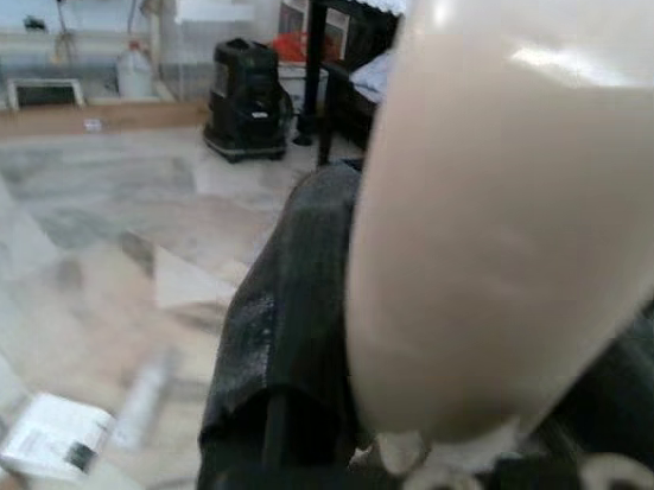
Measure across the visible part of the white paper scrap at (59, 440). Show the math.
True span ~ 14.7 cm
Edges: (17, 419), (94, 457)
Span in the image = sqrt((94 - 17)**2 + (457 - 419)**2) = 86 px
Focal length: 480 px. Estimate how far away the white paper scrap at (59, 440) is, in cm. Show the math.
Depth = focal length * true span / span in the image = 480 * 14.7 / 86 = 82.0 cm
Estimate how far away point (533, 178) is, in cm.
6.2
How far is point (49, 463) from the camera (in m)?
0.768
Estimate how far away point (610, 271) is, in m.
0.068
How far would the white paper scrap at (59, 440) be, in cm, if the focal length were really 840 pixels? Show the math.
Depth = focal length * true span / span in the image = 840 * 14.7 / 86 = 143.6 cm
